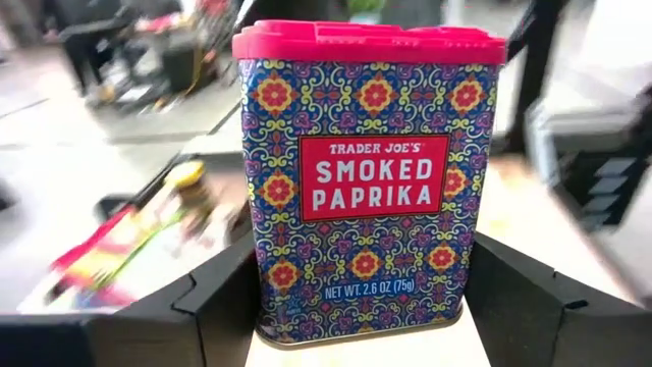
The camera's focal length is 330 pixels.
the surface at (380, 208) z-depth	82 millimetres
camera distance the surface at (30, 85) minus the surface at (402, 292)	4907 millimetres
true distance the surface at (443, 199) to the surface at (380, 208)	17 millimetres
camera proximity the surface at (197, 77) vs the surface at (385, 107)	the surface at (385, 107)
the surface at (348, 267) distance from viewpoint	85 millimetres
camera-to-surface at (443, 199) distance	83 millimetres
